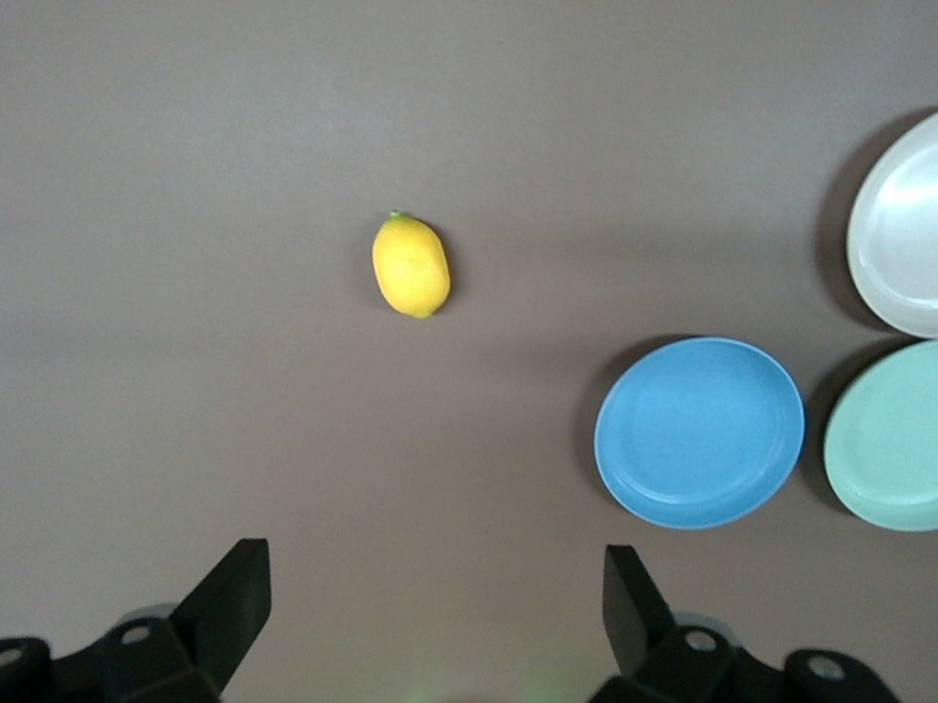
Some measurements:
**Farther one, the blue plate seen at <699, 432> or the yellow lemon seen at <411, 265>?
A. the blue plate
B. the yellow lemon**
A. the blue plate

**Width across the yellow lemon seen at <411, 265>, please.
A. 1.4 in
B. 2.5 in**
B. 2.5 in

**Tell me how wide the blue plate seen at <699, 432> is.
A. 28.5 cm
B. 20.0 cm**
B. 20.0 cm

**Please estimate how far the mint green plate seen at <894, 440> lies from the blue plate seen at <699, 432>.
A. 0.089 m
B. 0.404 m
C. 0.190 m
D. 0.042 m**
C. 0.190 m

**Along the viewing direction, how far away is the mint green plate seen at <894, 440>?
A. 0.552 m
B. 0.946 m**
A. 0.552 m

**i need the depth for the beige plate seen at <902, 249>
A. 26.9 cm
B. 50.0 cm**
B. 50.0 cm

